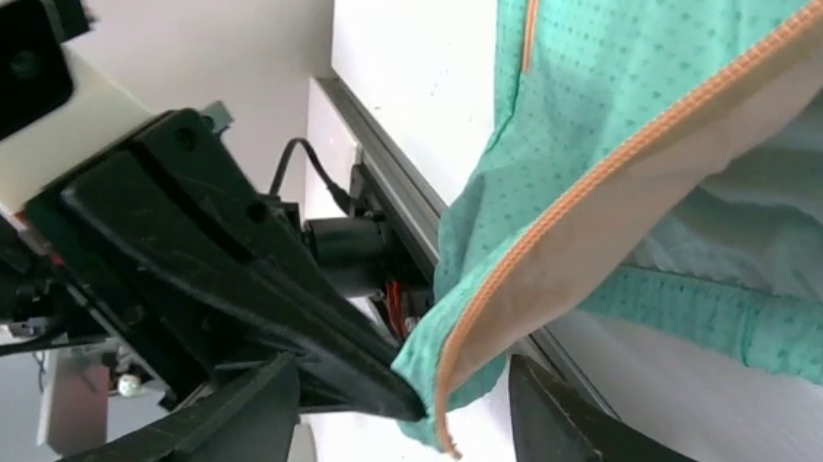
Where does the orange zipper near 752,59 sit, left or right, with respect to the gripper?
right
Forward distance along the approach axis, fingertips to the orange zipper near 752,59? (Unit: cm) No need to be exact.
2
